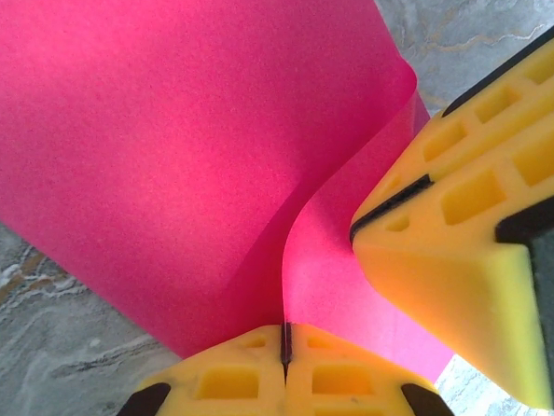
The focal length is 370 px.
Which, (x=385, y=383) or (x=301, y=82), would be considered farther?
(x=301, y=82)

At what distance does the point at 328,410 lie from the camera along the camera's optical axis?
55mm

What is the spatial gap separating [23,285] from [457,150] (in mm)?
85

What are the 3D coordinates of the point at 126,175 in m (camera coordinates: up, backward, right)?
(0.006, -0.071, -0.029)

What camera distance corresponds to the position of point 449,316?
63mm

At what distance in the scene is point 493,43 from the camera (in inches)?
4.75

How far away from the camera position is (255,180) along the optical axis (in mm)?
85

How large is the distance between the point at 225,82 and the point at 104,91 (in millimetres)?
24

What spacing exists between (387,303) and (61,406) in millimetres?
87

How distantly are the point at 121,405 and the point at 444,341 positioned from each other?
0.223 feet

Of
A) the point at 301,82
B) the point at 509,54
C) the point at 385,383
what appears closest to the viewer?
the point at 385,383

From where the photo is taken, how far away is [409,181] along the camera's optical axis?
76mm

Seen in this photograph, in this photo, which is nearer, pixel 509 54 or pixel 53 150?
pixel 53 150

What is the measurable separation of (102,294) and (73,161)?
0.026m

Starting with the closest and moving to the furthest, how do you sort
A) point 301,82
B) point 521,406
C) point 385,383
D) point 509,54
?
point 385,383
point 301,82
point 509,54
point 521,406

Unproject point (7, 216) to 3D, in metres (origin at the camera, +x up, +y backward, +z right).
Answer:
(-0.002, -0.063, -0.046)

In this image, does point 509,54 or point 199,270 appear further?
point 509,54

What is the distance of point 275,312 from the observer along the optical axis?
9.2cm

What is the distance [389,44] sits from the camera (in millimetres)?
98

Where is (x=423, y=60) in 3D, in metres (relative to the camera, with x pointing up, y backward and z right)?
(0.043, -0.106, 0.043)

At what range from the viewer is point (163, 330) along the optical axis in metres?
0.079

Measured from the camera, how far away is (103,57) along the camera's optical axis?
2.60 inches
